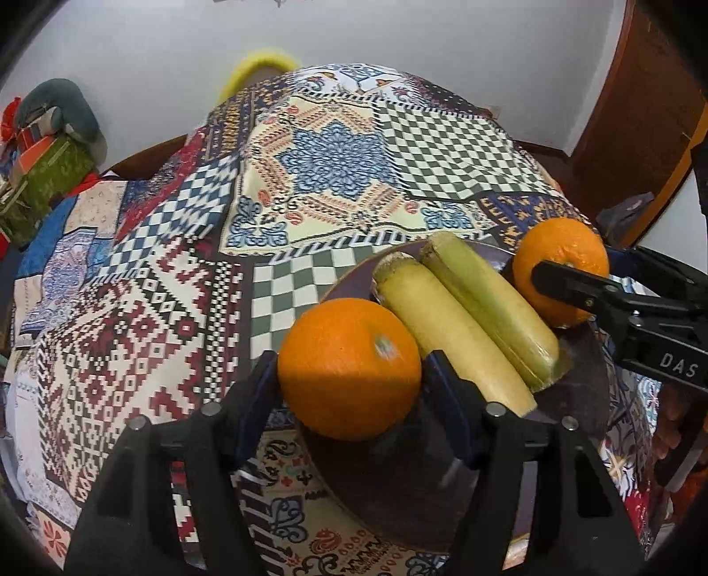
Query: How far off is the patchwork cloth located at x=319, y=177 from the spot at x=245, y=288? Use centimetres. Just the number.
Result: 13.6
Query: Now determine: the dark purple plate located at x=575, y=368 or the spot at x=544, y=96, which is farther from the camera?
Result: spot at x=544, y=96
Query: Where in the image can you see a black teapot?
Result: not visible
